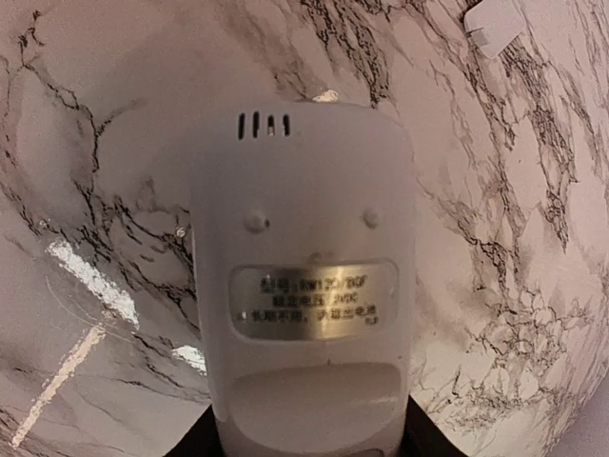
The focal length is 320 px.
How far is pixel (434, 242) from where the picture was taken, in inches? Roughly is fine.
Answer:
6 in.
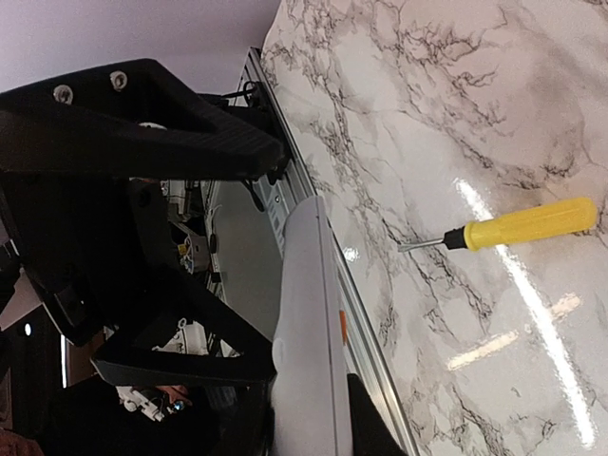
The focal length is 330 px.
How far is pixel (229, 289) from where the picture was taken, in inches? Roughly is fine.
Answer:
30 in.
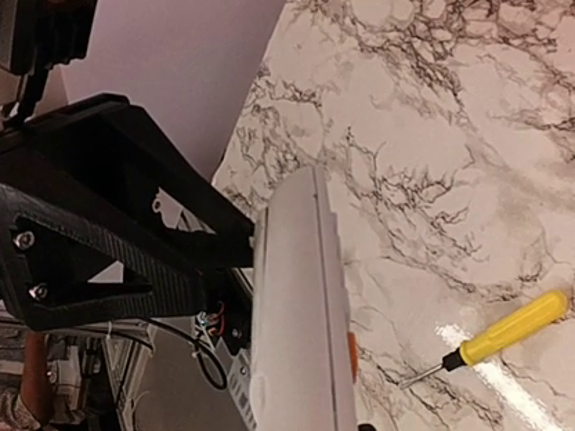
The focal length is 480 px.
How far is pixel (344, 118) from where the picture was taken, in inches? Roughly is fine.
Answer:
19 in.
